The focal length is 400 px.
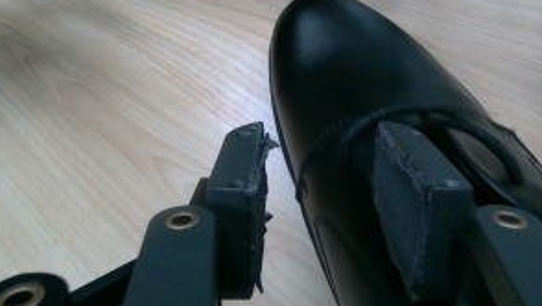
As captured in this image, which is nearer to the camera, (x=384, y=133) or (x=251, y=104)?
(x=384, y=133)

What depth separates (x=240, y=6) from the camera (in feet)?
0.997

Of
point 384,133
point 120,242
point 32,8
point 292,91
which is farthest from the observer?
point 32,8

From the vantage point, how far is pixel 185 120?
26.7cm

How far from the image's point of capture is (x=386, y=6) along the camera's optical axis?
10.37 inches

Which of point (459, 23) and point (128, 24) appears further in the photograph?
point (128, 24)

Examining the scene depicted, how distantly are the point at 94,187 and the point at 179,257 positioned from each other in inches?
8.78

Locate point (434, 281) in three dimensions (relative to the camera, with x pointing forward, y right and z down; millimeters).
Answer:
(77, 32, 25)

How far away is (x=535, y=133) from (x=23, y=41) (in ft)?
1.323

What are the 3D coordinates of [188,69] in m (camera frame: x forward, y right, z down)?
(0.288, -0.058, -0.060)

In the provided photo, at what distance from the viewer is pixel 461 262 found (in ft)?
0.237

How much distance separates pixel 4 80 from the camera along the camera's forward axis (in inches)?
13.49

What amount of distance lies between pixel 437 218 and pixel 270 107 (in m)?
0.186

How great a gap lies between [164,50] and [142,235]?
0.142 metres

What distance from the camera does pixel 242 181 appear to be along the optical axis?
0.078 meters

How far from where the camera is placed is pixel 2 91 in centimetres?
33.7

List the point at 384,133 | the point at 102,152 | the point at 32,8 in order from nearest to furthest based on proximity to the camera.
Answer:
1. the point at 384,133
2. the point at 102,152
3. the point at 32,8

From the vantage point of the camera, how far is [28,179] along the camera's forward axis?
283 millimetres

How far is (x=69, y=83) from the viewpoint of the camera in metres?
0.318

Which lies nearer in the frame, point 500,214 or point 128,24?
point 500,214

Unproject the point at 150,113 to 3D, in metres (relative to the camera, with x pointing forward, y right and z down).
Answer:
(0.278, -0.083, -0.028)

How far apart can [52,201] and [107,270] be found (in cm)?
7.0
